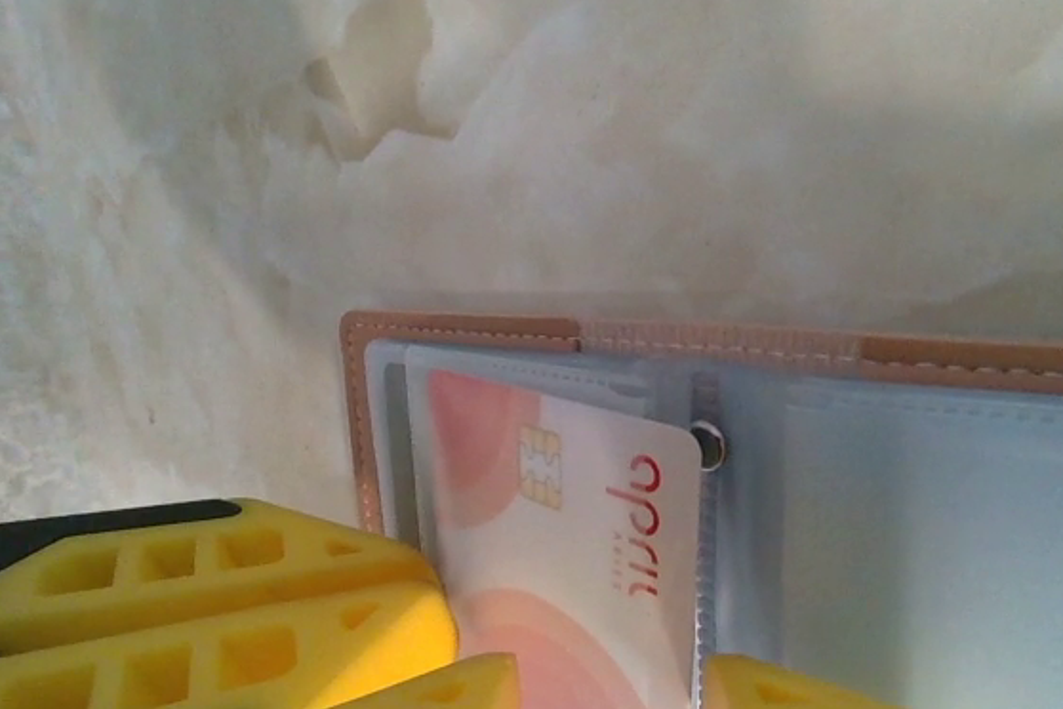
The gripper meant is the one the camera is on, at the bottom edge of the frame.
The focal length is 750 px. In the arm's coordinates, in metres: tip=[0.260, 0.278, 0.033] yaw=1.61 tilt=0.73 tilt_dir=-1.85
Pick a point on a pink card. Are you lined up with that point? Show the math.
Pink card: pixel (570, 534)
Going straight down, the gripper lands at: (664, 655)
Gap right in the picture: about -0.017 m
Gap up in the picture: about 0.013 m
Picture right, in the arm's axes = (cos(yaw), sin(yaw)) = (cos(1.61), sin(1.61)) = (-0.039, 0.999)
Picture up, in the arm's axes = (-sin(yaw), cos(yaw)) = (-0.999, -0.039)
Move = gap right * picture right + gap up * picture up = -0.017 * (-0.039, 0.999) + 0.013 * (-0.999, -0.039) = (-0.012, -0.017) m
Target = tip + move = (0.260, 0.278) + (-0.012, -0.017) = (0.248, 0.261) m
Distance to move = sqrt((-0.012)^2 + (-0.017)^2) = 0.021 m
Lined up (within 0.02 m)? 0.021 >= 0.02, so no
